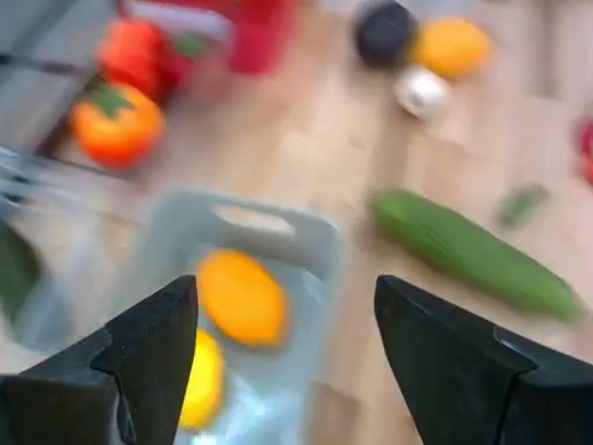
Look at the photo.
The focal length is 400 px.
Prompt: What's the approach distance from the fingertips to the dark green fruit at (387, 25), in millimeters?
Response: 359 millimeters

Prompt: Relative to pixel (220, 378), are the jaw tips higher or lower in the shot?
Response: higher

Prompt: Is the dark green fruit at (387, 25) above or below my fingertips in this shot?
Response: above

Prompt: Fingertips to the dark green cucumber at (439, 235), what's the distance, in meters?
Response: 0.238 meters

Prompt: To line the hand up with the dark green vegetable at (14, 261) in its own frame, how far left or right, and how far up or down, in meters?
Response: 0.205 meters to the left, then 0.083 meters down

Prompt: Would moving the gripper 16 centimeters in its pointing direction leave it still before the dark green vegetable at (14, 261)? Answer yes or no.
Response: yes

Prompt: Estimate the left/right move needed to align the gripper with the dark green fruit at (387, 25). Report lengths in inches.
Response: 5.1 inches to the right

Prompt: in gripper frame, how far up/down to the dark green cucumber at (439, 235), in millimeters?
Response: 55 millimeters down

